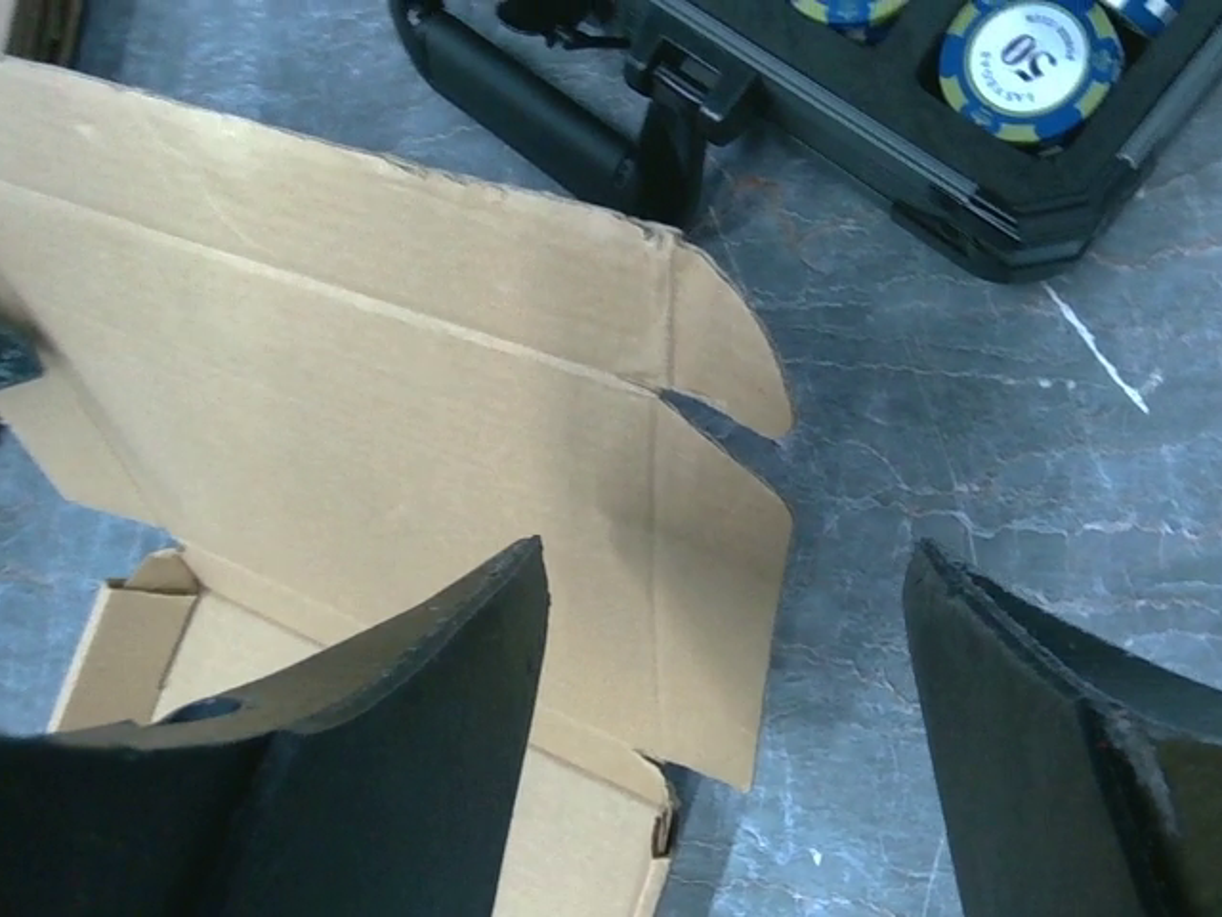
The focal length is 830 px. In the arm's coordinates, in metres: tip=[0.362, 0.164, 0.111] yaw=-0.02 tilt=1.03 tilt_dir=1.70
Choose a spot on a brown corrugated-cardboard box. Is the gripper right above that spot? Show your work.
Brown corrugated-cardboard box: pixel (369, 342)
Going straight down, the gripper lands at: (731, 554)
Gap right in the image ≈ -0.071 m
Gap up in the image ≈ 0.041 m
Image right, in the arm's axes = (cos(yaw), sin(yaw)) = (cos(-0.02), sin(-0.02)) = (1.000, -0.020)
Image up, in the arm's axes = (-sin(yaw), cos(yaw)) = (0.020, 1.000)
Move = gap right × image right + gap up × image up = -0.071 × (1.000, -0.020) + 0.041 × (0.020, 1.000) = (-0.070, 0.042) m
Target = tip + move = (0.362, 0.164) + (-0.070, 0.042) = (0.292, 0.206) m
Distance to move = √((-0.070)² + 0.042²) = 0.082 m
Lined up (within 0.02 m)? 0.082 ≥ 0.02, so no
